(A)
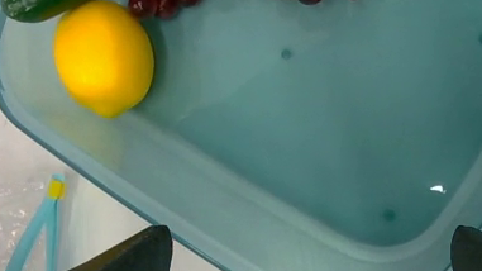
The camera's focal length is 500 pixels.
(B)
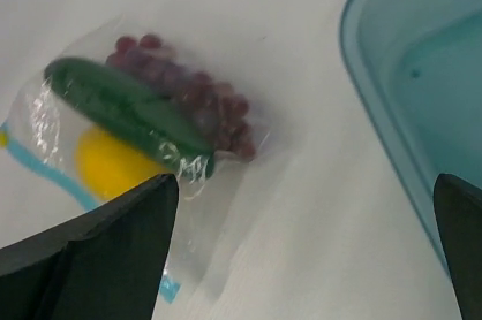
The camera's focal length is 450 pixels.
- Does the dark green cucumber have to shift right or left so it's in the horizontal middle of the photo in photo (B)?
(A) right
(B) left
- A
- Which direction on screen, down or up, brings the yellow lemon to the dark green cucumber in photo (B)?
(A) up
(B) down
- A
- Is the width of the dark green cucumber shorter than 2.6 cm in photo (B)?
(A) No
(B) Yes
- A
